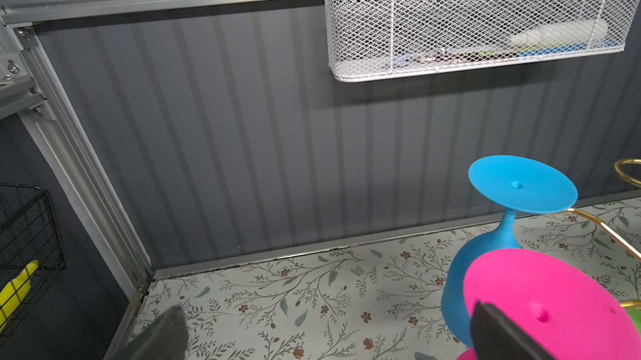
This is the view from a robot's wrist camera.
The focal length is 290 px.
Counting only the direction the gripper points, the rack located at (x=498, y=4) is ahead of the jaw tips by 37.7 cm.
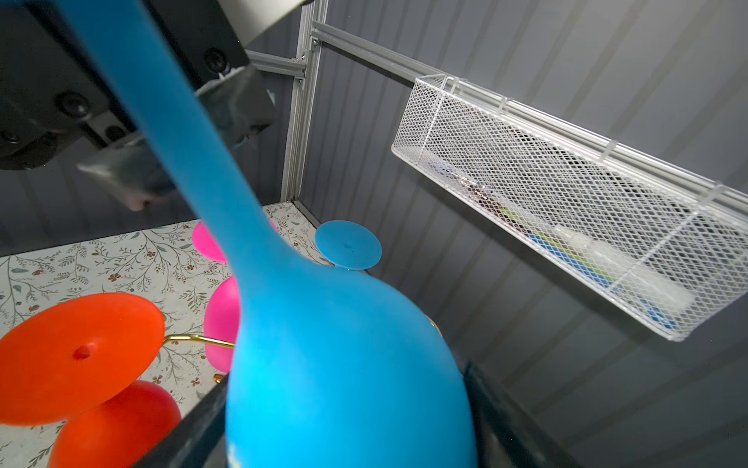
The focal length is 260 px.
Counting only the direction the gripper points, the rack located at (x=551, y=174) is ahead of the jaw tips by 27.2 cm.
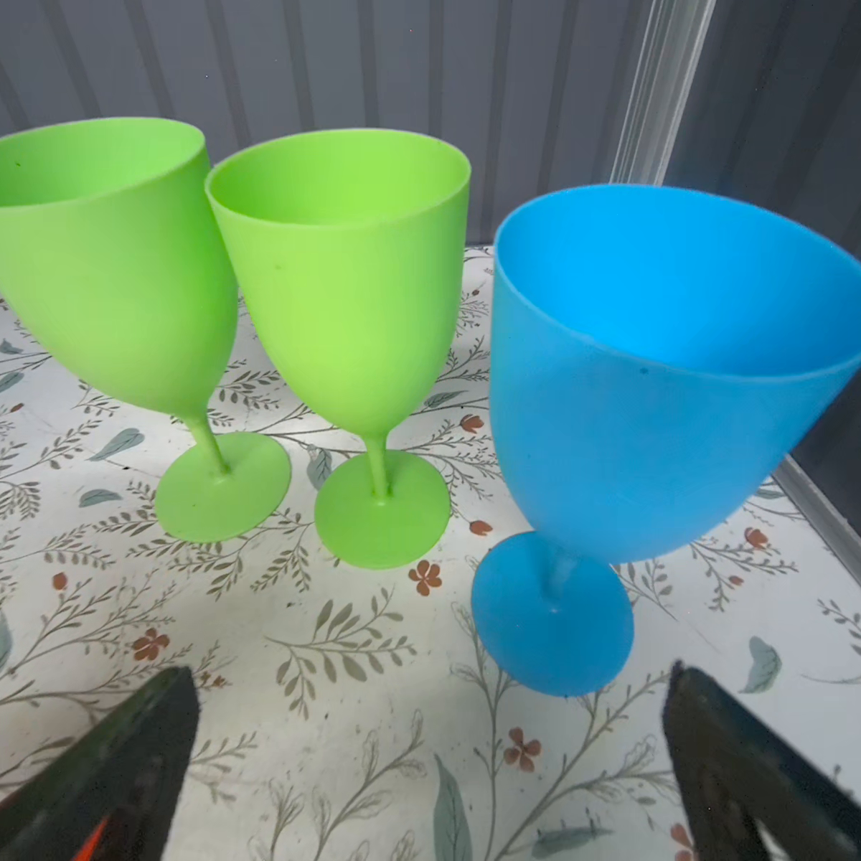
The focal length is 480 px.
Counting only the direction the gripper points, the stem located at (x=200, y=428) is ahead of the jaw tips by 15.1 cm.
